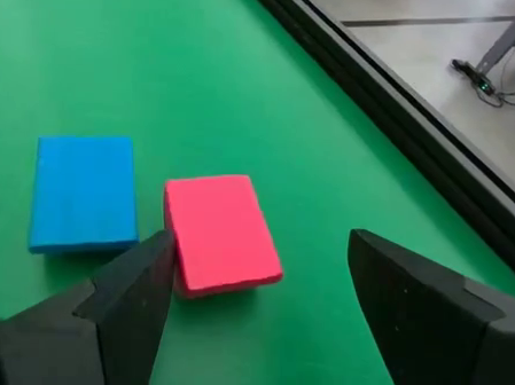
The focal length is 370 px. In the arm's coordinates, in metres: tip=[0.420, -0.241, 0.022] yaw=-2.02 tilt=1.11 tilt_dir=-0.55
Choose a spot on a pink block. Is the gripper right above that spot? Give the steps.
Pink block: at (220, 233)
Going straight down, the gripper lands at: (259, 245)
Error right in the image ≈ -0.011 m
Error up in the image ≈ 0.002 m
Image right, in the arm's axes = (cos(yaw), sin(yaw)) = (cos(-2.02), sin(-2.02)) = (-0.434, -0.901)
Image up, in the arm's axes = (-sin(yaw), cos(yaw)) = (0.901, -0.434)
Move = error right * image right + error up * image up = -0.011 * (-0.434, -0.901) + 0.002 * (0.901, -0.434) = (0.007, 0.009) m
Goal = tip + move = (0.420, -0.241) + (0.007, 0.009) = (0.427, -0.232) m
Length of the move = sqrt(0.007^2 + 0.009^2) = 0.011 m
Lined up (within 0.02 m)? 0.011 < 0.02, so yes
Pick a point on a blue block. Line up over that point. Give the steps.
Blue block: at (83, 194)
Going straight down, the gripper lands at: (259, 245)
Error right in the image ≈ -0.053 m
Error up in the image ≈ 0.012 m
Image right, in the arm's axes = (cos(yaw), sin(yaw)) = (cos(-2.02), sin(-2.02)) = (-0.434, -0.901)
Image up, in the arm's axes = (-sin(yaw), cos(yaw)) = (0.901, -0.434)
Move = error right * image right + error up * image up = -0.053 * (-0.434, -0.901) + 0.012 * (0.901, -0.434) = (0.034, 0.043) m
Goal = tip + move = (0.420, -0.241) + (0.034, 0.043) = (0.454, -0.198) m
Length of the move = sqrt(0.034^2 + 0.043^2) = 0.055 m
Lined up before the move (within 0.02 m)? 0.055 >= 0.02, so no
